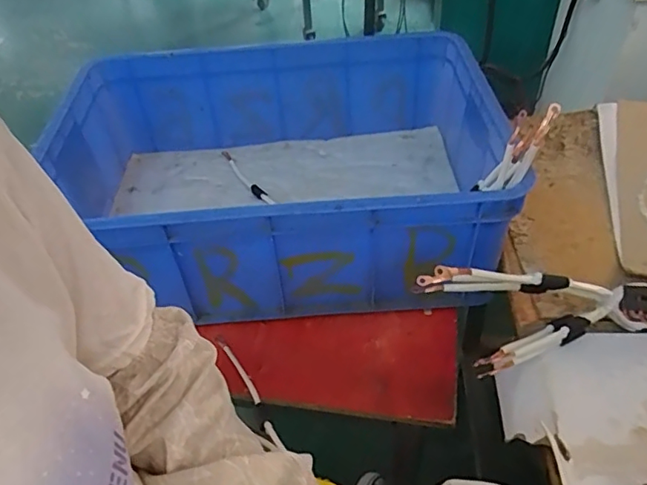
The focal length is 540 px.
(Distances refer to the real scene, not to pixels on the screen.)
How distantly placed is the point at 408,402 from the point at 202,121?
0.619m

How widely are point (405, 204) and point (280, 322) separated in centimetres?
24.6

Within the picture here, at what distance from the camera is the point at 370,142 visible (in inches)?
38.61

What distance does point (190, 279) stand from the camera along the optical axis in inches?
26.78

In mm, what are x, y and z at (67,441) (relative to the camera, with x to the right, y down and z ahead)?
(-114, 89, 243)

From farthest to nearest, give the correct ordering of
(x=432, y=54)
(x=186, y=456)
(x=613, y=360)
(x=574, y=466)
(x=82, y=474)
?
(x=432, y=54), (x=613, y=360), (x=574, y=466), (x=186, y=456), (x=82, y=474)

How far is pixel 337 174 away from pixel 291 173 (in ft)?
0.268

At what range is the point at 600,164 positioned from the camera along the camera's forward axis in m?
0.855

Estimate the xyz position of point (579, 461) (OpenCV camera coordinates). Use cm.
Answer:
(23.3, 20.0, 49.6)

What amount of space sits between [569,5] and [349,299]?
141.5 cm

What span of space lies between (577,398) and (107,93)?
82.1 centimetres

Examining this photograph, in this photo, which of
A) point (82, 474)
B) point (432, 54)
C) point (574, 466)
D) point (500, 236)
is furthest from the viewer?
point (432, 54)

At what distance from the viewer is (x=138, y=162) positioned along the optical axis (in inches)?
39.42

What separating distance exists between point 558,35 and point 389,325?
1.450 m

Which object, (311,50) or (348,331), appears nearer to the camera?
(348,331)

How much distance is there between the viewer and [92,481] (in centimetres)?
25.1

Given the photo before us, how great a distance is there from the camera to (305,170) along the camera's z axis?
0.970m

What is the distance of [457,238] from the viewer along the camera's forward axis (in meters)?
0.645

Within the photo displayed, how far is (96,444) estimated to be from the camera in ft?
0.859

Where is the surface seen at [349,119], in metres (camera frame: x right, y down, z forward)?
(0.047, -0.219, 0.965)

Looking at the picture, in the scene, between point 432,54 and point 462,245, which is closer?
point 462,245

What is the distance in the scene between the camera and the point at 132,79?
90.8 centimetres

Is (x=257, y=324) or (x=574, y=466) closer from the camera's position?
(x=574, y=466)
